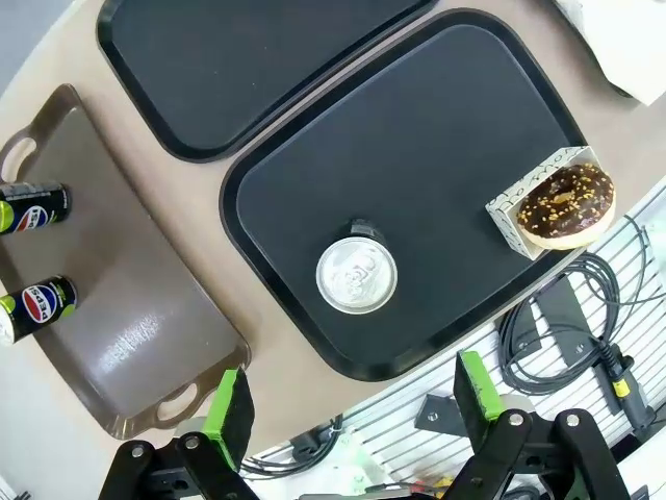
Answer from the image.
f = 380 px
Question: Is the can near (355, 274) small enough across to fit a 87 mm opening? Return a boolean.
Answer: true

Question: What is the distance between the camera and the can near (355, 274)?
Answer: Depth: 9.9 in.

